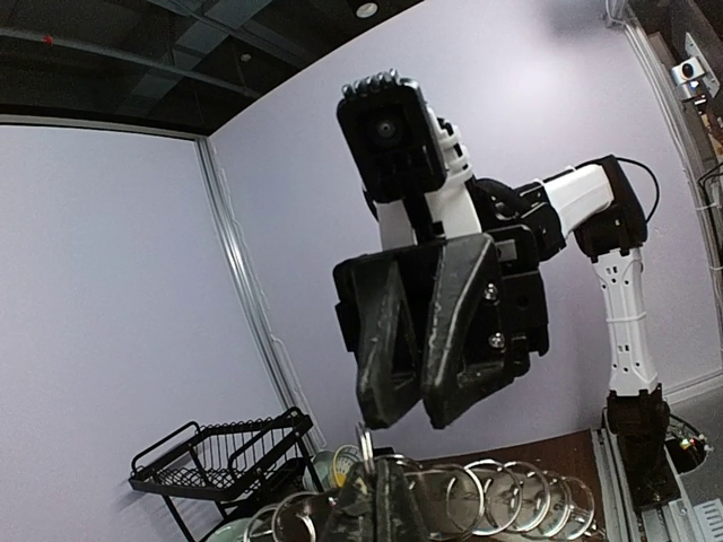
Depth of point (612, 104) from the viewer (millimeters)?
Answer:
I'd estimate 546 mm.
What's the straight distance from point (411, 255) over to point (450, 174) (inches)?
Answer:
It's about 1.7 in.
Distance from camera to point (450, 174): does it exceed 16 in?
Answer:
no
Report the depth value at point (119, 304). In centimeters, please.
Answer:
It's 63.3 cm away.
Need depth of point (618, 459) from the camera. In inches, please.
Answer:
I'd estimate 18.9 in.
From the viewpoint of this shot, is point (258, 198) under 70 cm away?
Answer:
no
